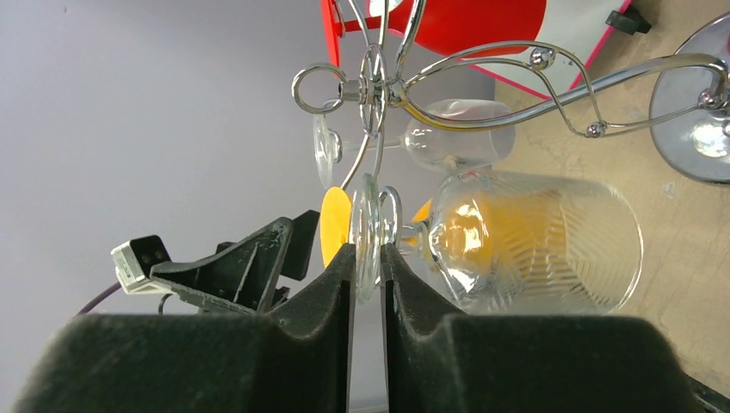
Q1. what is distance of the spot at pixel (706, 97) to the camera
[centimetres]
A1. Estimated at 30.6 centimetres.

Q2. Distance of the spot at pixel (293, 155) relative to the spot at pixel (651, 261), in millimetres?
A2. roughly 536 millimetres

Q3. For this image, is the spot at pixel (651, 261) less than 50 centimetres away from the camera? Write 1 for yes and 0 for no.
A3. 1

